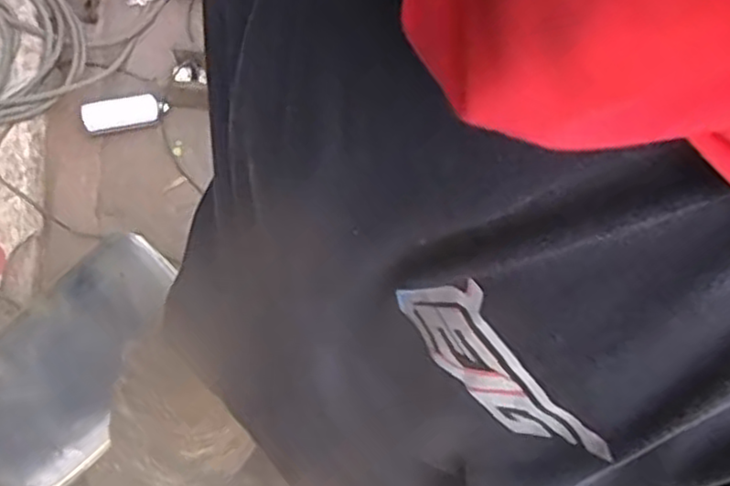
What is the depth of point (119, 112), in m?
1.516
